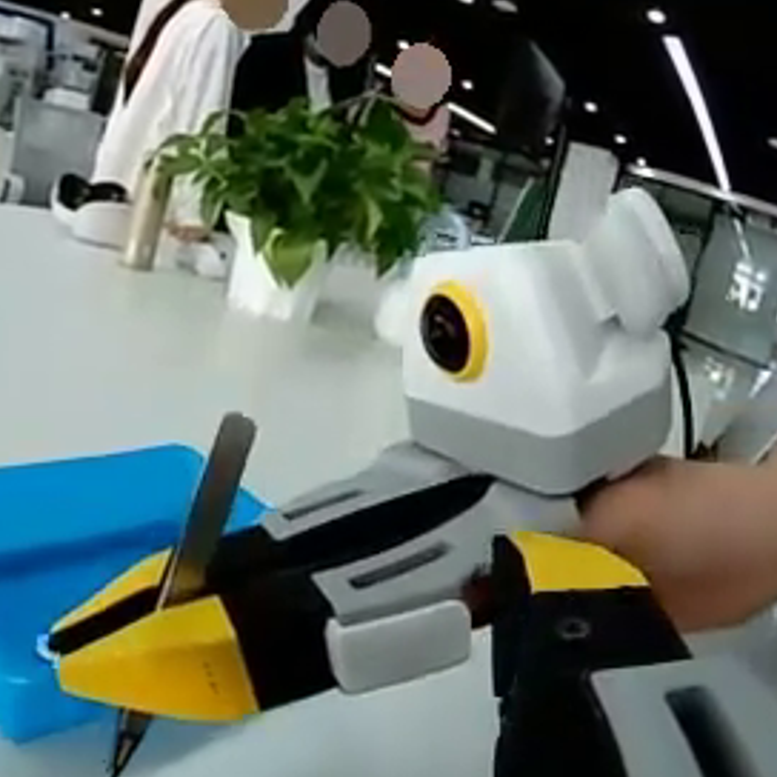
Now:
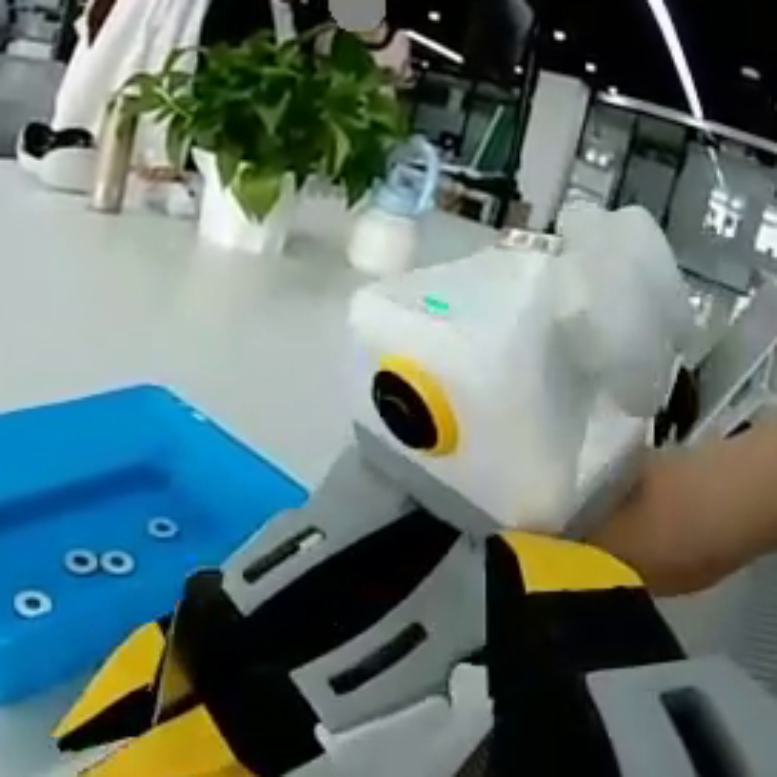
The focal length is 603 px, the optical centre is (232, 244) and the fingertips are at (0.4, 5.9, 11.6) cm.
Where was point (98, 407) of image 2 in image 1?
[126, 462]
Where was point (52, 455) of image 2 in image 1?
[80, 506]
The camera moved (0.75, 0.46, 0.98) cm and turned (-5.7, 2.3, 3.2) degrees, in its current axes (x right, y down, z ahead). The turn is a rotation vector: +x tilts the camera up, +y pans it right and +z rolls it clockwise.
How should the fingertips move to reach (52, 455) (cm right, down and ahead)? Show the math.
Match in image 1: (80, 506)
Lens distortion: significant, but it mostly cancels in the depth
With the camera's turn undone = (80, 506) rotated by (5.7, -2.3, -3.2) degrees = (73, 448)
Disparity in x = 73 - 52 = 21 px
Pixels from centre = 73 - 232 = -159 px
Depth = (focal length * move right - pixels from centre * move ahead) / disparity = (603 * 0.75 - (-159) * 0.98) / 21 = (452.25 - (-155.82)) / 21 = 608.07 / 21 = 29.0 cm
Right of the camera ~ -9.3 cm
Down from the camera ~ 11.0 cm
From the fingertips = (right, down, depth) - fingertips = (-9.3, 11.0, 29.0) - (0.4, 5.9, 11.6) = (-9.7, 5.1, 17.4) cm
Would the fingertips close on that exact spot? no
